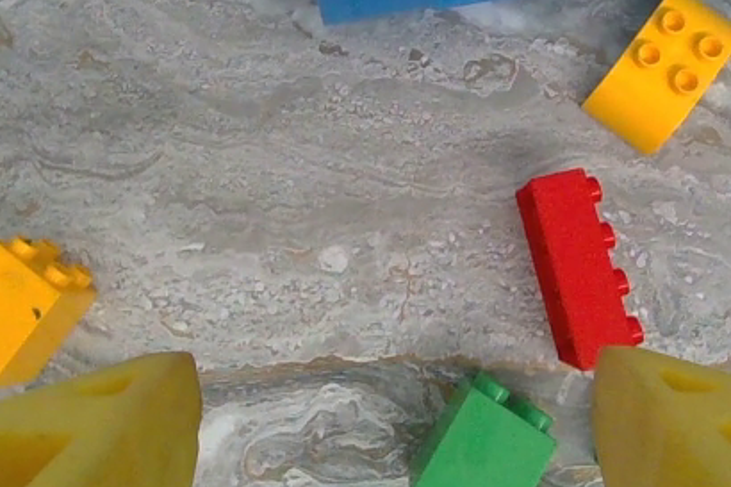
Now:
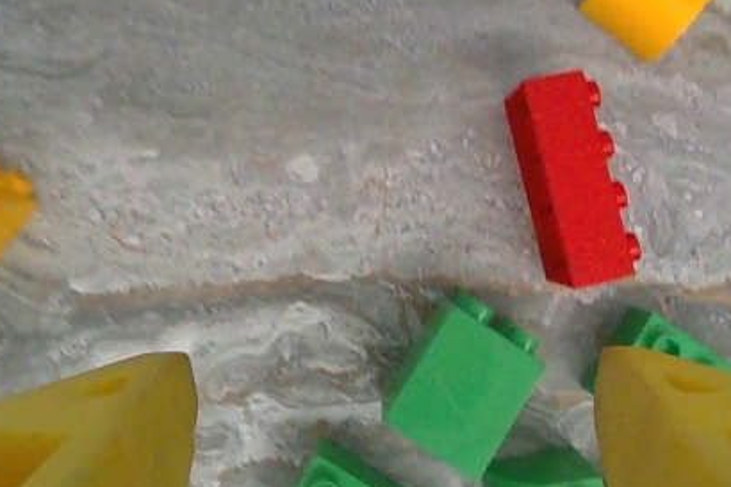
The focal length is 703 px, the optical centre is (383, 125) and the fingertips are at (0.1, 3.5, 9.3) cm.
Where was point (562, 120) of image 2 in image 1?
[566, 213]
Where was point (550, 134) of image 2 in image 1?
[555, 226]
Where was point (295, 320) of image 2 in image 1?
[328, 399]
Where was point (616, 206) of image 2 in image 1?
[618, 291]
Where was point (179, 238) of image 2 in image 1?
[222, 324]
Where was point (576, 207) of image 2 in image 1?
[581, 293]
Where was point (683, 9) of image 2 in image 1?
[676, 108]
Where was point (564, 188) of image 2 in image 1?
[570, 275]
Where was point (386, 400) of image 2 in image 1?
[412, 475]
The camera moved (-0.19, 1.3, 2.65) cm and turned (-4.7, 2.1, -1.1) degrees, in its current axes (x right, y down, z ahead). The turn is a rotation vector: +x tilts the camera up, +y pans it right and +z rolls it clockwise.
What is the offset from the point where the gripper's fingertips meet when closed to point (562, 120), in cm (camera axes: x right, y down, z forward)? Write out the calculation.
Same point in image 1: (566, 213)
Lens distortion: small
Corrected for the turn = (566, 213) rotated by (4.7, -2.1, 1.1) degrees = (536, 158)
Parallax in y = 158 - 120 = 38 px
Pixels from centre = 158 - 125 = 33 px
Depth = (focal length * move down - pixels from centre * move ahead) / parallax = (703 * 1.3 - 33 * 2.65) / 38 = (913.9 - 87.45) / 38 = 826.45 / 38 = 21.7 cm
Right of the camera = (x - centre x) * depth / focal length = (562 - 383) * 21.7 / 703 = 5.5 cm
Down from the camera = (y - centre y) * depth / focal length = (120 - 125) * 21.7 / 703 = -0.2 cm
Offset = (right, down, depth) - fingertips = (5.5, -0.2, 21.7) - (0.1, 3.5, 9.3) = (5.4, -3.7, 12.4) cm
Between the fingers? no
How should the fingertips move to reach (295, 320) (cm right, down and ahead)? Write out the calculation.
Same point in image 1: (328, 399)
Lens distortion: small, but the shift is too small to rely on once the turn is undone
Depth: about 23.1 cm
Right of the camera = (x - centre x) * depth / focal length = (295 - 383) * 23.1 / 703 = -2.9 cm
Down from the camera = (y - centre y) * depth / focal length = (320 - 125) * 23.1 / 703 = 6.4 cm
Offset = (right, down, depth) - fingertips = (-2.9, 6.4, 23.1) - (0.1, 3.5, 9.3) = (-3.0, 2.9, 13.8) cm
Between the fingers? no
